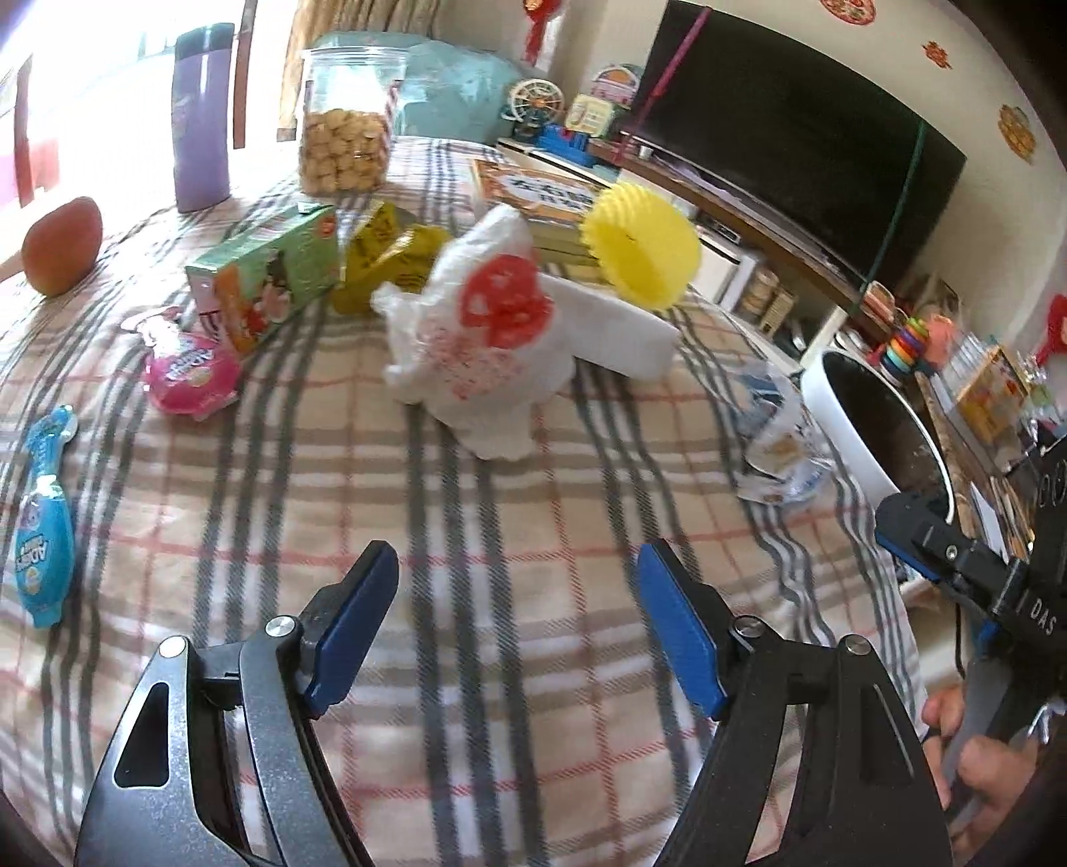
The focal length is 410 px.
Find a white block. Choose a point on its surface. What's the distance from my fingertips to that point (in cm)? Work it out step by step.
Where the fingertips would meet: at (512, 546), depth ≈ 13.1 cm
White block: at (614, 327), depth ≈ 17.0 cm
Ahead = object depth - fingertip depth = 17.0 - 13.1 = 3.9 cm
Right of the fingertips ≈ 4.4 cm
Down from the fingertips ≈ -8.3 cm
Total distance = sqrt(ahead^2 + right^2 + down^2) = sqrt(3.9^2 + 4.4^2 + (-8.3)^2) = 10.2 cm
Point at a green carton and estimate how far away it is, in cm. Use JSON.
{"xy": [267, 280], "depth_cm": 15.8}
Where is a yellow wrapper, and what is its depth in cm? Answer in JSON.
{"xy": [387, 259], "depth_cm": 16.5}
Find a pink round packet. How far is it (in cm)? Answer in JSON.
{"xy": [193, 373], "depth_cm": 12.7}
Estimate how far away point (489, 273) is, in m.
0.13
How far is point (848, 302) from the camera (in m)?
0.92
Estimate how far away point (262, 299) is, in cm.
16.1
